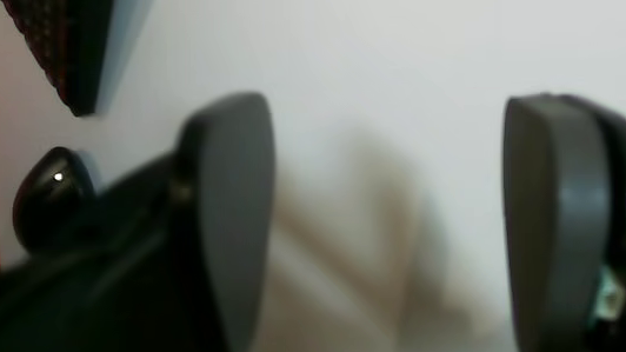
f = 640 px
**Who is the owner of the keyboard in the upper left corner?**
The photo does not show who owns the keyboard, so this cannot be determined.

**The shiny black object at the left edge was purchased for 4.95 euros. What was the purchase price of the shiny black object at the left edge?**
The shiny black object at the left edge was purchased for 4.95 euros.

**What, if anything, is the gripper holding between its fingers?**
The gripper is not holding anything between its fingers.

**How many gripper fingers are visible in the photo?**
Two gripper fingers are visible.

**Tell me how far into the scene point (39, 277) sits, measured from the camera. No need to be exact.**
8 cm

